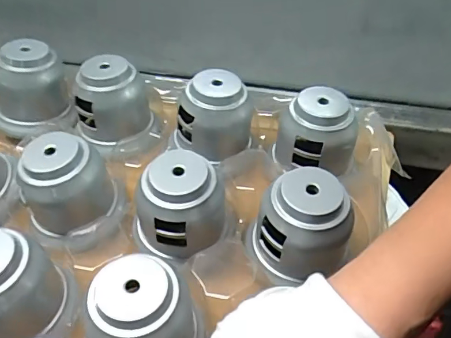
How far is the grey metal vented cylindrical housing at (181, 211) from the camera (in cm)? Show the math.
Endpoints: (180, 148), (180, 259)
True span ≈ 9.1 cm
Apparent span = 259 − 148 = 111 px
Focal length ≈ 460 px
Distance from the camera = focal length × true span / apparent span = 460 × 9.1 / 111 = 37.7 cm
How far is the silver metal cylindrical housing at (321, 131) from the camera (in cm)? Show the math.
Endpoints: (332, 88), (332, 174)
True span ≈ 8.0 cm
Apparent span = 174 − 88 = 86 px
Distance from the camera = focal length × true span / apparent span = 460 × 8.0 / 86 = 42.8 cm
